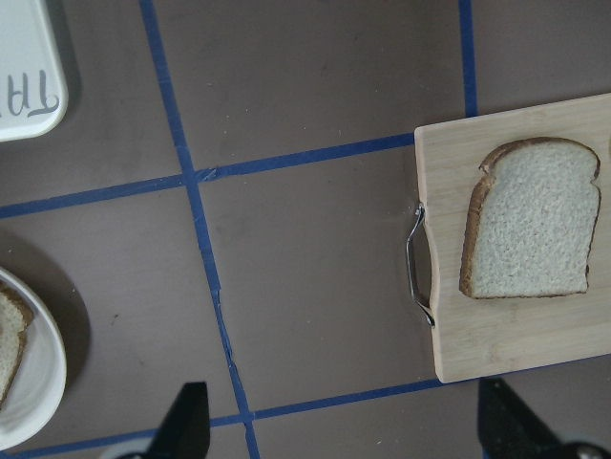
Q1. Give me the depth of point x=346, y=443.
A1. Close to 45.2 centimeters.

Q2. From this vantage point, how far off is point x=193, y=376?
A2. It's about 42.1 centimeters away.

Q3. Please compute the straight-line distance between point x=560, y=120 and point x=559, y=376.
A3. That's roughly 25.4 centimeters.

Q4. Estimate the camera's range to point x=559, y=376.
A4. The depth is 44.1 centimeters.

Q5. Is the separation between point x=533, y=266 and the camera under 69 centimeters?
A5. Yep.

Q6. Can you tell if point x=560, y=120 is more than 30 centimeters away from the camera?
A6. Yep.

